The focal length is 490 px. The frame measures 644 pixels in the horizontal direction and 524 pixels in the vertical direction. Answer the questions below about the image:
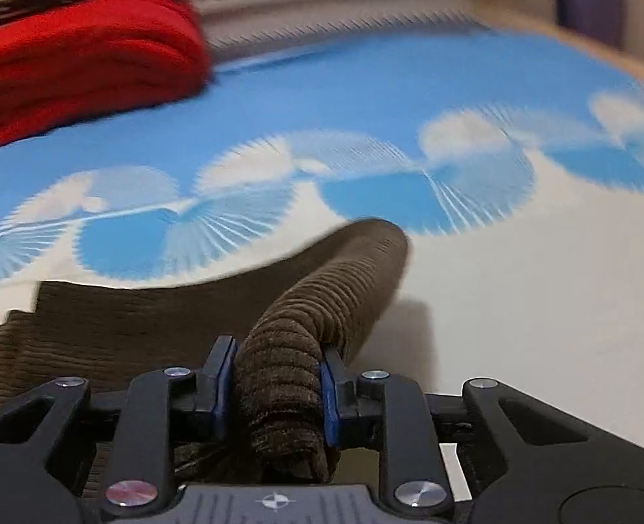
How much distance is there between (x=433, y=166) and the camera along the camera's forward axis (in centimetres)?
59.1

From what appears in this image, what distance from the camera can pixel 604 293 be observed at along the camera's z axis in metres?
0.373

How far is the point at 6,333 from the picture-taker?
35.8 centimetres

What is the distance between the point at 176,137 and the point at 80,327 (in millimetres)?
513

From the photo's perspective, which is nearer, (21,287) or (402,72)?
(21,287)

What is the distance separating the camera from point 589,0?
1075 mm

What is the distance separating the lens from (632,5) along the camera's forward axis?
105.0 cm

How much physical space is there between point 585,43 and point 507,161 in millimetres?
592

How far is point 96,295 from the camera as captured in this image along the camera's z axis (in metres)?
0.362

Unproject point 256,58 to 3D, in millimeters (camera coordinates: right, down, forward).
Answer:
(-157, -504, 1136)

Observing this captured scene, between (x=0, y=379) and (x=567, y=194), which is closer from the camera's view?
(x=0, y=379)

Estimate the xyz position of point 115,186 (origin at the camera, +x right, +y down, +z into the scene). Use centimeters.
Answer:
(-29.5, -10.7, 65.4)

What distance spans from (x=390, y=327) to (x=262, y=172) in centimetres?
32.8

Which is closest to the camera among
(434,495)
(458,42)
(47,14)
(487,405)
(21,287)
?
(434,495)

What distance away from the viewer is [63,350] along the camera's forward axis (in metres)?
0.328

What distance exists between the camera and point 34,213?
0.617 m

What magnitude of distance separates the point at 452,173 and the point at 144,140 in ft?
1.714

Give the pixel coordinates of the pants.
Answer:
(288, 360)
